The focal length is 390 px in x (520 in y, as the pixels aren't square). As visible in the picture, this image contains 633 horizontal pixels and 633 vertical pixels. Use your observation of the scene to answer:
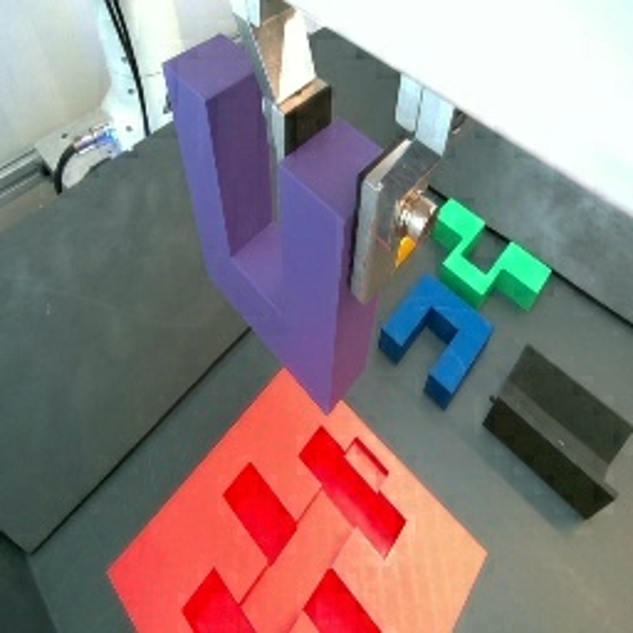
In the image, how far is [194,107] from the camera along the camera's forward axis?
167mm

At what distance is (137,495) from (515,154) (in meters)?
0.603

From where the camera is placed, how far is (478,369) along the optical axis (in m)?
0.481

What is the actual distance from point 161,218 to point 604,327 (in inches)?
22.63

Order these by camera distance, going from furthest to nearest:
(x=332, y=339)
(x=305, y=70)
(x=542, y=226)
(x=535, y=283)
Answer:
(x=542, y=226) → (x=535, y=283) → (x=332, y=339) → (x=305, y=70)

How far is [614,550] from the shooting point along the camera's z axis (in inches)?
15.06

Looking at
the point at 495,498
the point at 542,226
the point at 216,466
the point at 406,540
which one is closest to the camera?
the point at 406,540

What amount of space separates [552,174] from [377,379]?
1.117 feet

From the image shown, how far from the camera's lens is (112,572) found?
0.321 meters

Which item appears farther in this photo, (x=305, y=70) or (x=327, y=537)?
(x=327, y=537)

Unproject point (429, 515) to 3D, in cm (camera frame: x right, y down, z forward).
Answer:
(10.7, 13.2, 34.5)

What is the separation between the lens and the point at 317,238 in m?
0.141

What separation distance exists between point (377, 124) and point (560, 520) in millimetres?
452

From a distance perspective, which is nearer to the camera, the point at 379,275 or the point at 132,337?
the point at 379,275

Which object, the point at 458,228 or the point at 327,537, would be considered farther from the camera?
the point at 458,228

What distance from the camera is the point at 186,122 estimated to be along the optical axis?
0.586ft

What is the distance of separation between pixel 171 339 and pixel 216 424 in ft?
0.292

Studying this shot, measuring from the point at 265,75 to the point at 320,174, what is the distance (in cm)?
3.0

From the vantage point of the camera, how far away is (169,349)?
44.4 cm

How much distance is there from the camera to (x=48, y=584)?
365 millimetres

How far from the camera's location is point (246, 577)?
321 millimetres

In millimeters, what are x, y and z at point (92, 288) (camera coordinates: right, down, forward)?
(-225, -24, 400)

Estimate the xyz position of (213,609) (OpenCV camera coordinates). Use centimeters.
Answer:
(-8.7, 19.9, 35.1)
